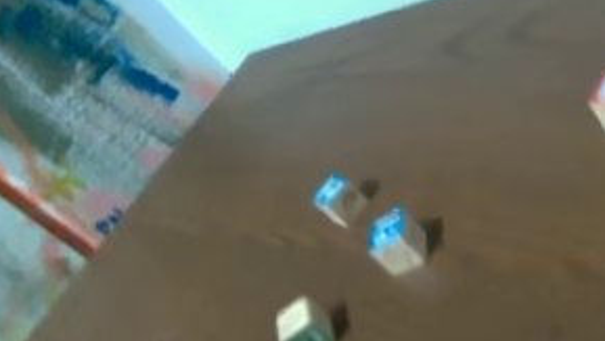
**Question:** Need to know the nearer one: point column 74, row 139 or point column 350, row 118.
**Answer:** point column 350, row 118

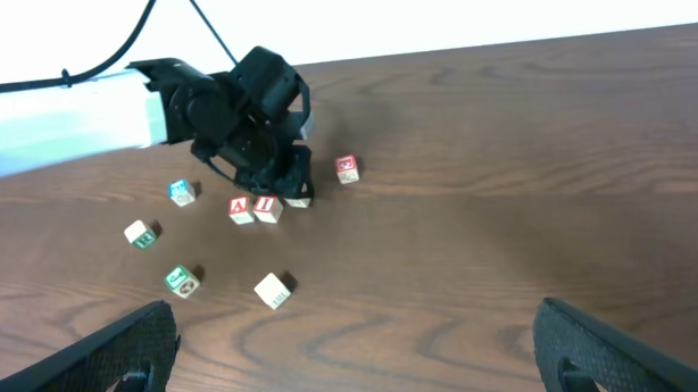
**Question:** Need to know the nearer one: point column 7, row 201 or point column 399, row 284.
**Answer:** point column 399, row 284

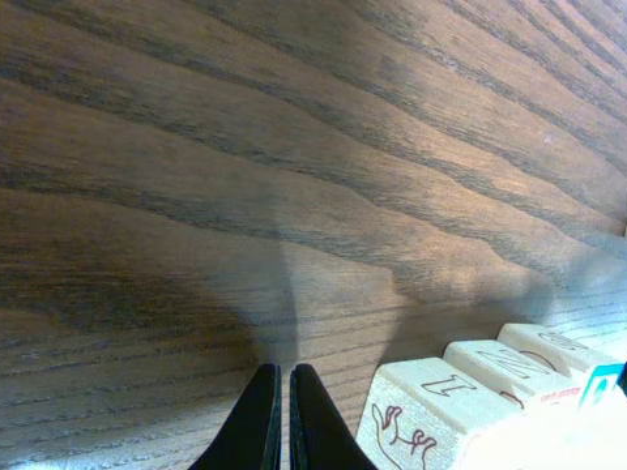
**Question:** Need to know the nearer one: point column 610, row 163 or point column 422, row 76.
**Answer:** point column 422, row 76

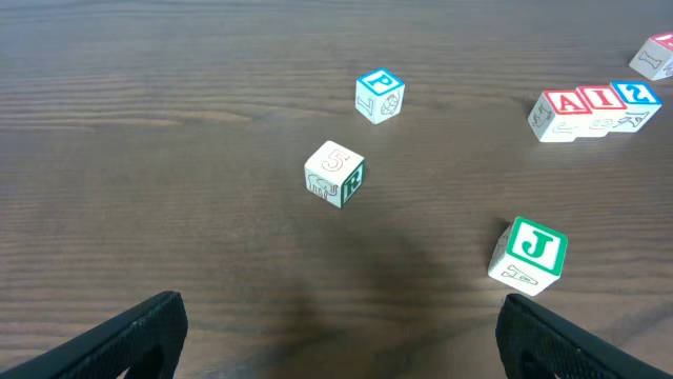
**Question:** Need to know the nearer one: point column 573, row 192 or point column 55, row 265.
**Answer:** point column 55, row 265

